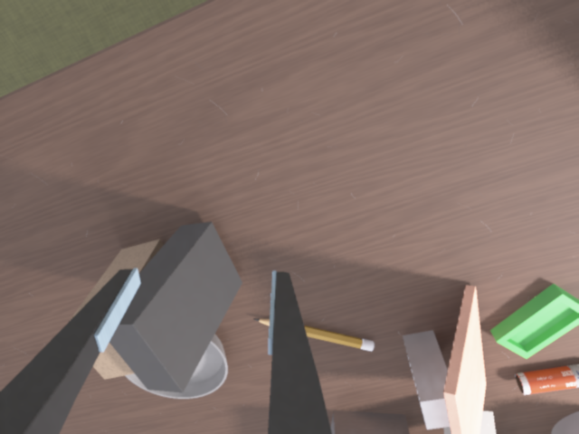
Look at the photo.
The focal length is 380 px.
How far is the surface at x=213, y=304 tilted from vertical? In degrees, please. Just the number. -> 14
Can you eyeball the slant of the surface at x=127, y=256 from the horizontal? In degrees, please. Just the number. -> 90
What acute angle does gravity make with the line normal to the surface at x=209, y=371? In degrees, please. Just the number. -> 1
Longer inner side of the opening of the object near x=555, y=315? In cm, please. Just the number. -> 6
